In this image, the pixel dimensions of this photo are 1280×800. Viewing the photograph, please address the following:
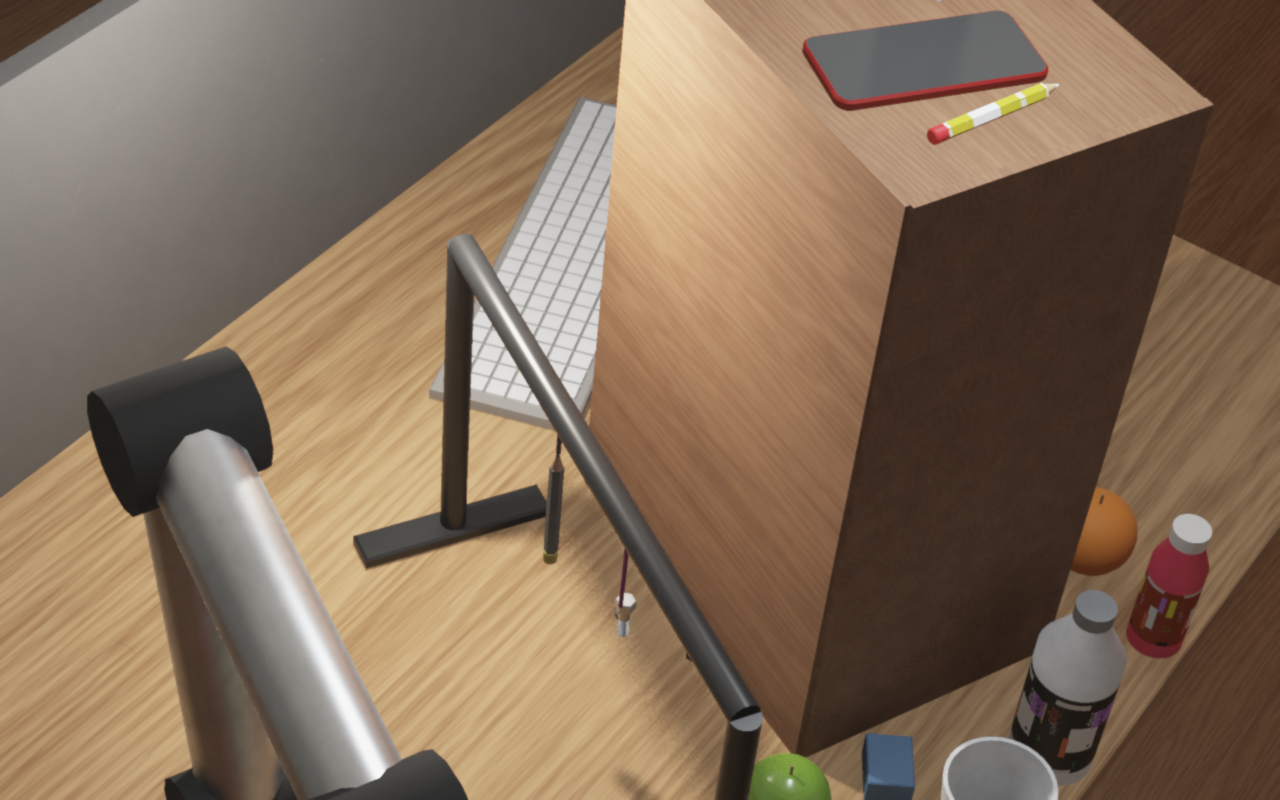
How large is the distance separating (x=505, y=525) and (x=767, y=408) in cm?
35.6

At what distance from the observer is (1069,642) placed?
67.73 inches

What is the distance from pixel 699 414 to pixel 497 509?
0.846ft

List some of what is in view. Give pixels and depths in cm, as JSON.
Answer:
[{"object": "bottle", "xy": [1071, 687], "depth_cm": 172.5}]

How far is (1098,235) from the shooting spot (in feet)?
5.078

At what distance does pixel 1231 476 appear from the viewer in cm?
205.4

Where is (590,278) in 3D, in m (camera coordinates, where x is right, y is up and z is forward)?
(-0.044, 0.109, 2.149)

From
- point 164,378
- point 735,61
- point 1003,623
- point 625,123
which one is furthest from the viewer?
point 1003,623

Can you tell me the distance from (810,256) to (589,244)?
2.158 ft

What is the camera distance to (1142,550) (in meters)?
1.985

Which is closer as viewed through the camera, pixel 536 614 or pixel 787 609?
pixel 787 609

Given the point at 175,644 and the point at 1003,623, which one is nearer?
the point at 175,644

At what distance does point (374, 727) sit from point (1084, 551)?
0.790 m

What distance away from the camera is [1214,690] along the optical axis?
3.067 metres

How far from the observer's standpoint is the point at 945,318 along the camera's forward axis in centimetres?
151.7

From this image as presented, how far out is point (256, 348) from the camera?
2.074 m

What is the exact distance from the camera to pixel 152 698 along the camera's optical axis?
179.9 centimetres

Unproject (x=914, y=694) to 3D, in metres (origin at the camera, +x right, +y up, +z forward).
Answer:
(0.210, -0.225, 1.832)
